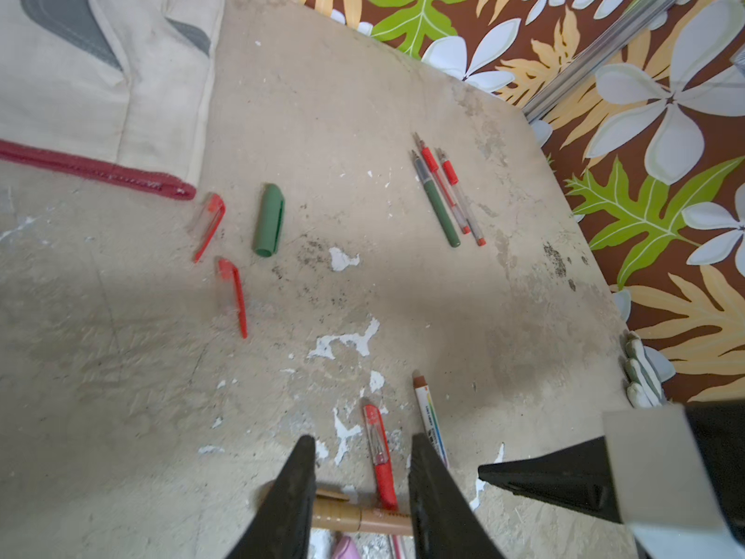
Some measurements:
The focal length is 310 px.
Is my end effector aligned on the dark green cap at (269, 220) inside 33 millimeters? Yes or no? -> No.
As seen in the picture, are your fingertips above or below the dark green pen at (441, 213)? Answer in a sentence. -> The fingertips appear below the dark green pen at (441, 213) in the picture.
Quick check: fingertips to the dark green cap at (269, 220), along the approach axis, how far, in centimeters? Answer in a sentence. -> The fingertips would draw level with the dark green cap at (269, 220) after a forward move of 16.4 centimeters.
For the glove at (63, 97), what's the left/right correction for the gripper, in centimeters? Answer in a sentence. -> To line the gripper up with the glove at (63, 97), it needs to move 18.3 centimeters to the left.
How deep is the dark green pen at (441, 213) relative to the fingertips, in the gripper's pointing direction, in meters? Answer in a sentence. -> Along the tool axis, the dark green pen at (441, 213) sits beyond the tool tip by 0.292 meters.
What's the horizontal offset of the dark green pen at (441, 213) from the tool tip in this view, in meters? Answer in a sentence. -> Lining my fingers up with the dark green pen at (441, 213) takes a sideways move of 0.091 meters to the right.
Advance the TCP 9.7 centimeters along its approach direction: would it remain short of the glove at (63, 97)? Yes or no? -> Yes.
